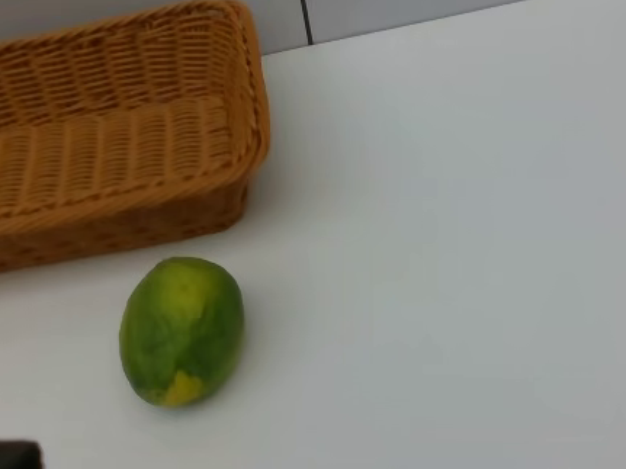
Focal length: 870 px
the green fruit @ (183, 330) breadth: 6 centimeters
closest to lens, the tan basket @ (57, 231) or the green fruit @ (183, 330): The green fruit
